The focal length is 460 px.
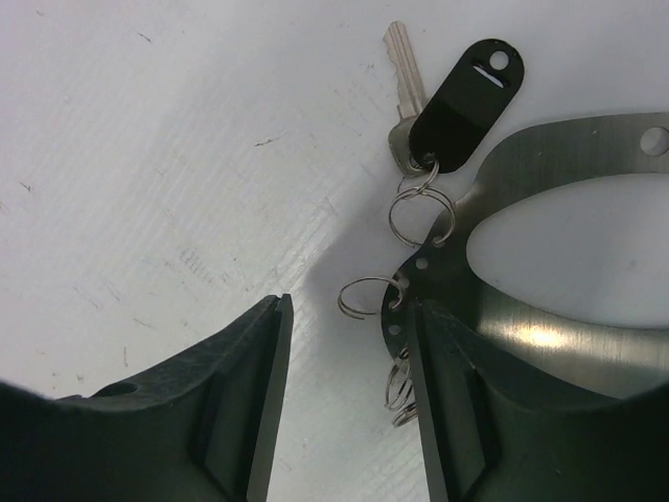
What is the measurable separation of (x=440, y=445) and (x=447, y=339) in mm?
25

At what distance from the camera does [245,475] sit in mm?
96

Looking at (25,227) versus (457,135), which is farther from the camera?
(25,227)

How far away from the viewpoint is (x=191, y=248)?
0.596 ft

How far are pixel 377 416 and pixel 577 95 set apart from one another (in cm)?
13.5

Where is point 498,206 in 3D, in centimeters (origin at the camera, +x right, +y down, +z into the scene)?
(5.7, -1.5, 15.5)

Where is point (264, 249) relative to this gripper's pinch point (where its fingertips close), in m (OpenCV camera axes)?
(-0.031, -0.019, 0.026)

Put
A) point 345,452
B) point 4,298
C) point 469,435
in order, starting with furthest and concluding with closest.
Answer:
point 4,298 → point 345,452 → point 469,435

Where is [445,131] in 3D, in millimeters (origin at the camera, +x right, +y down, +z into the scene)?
(39, -41, 155)

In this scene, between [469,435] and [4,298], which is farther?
[4,298]

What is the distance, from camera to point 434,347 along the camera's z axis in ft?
0.360

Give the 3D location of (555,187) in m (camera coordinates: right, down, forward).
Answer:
(0.076, -0.022, 0.151)

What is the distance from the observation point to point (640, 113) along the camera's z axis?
14.2cm

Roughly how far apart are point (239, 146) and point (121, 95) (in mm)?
53

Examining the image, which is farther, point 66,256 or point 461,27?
point 66,256

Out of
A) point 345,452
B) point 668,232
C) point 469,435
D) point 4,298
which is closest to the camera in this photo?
point 469,435

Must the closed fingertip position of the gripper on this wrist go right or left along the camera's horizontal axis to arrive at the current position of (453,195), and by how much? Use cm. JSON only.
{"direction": "right", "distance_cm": 3.7}

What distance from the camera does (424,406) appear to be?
0.412ft

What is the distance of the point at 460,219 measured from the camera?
158 millimetres

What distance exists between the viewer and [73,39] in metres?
0.183

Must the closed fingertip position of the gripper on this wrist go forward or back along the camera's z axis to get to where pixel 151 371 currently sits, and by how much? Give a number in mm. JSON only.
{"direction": "back", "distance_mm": 62}

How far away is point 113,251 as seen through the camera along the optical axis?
189 millimetres

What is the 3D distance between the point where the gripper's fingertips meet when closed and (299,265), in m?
0.032

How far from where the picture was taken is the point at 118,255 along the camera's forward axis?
189 mm

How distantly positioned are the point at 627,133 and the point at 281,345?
0.435 feet

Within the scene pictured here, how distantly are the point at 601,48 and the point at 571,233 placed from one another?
61 mm
